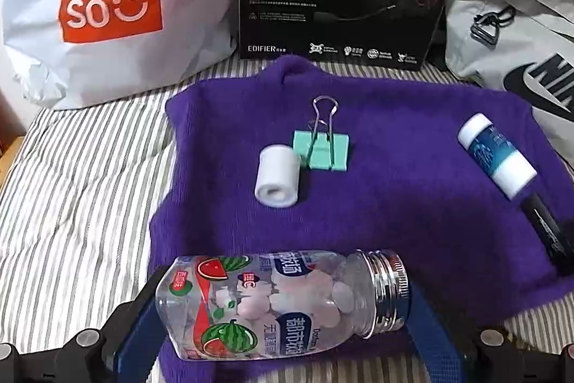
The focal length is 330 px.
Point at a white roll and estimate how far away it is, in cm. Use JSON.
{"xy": [277, 179], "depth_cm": 21.3}
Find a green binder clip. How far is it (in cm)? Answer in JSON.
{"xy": [322, 152], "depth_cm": 24.8}
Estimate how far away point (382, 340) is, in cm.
17.9
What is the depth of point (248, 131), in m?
0.26
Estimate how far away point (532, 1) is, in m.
0.24
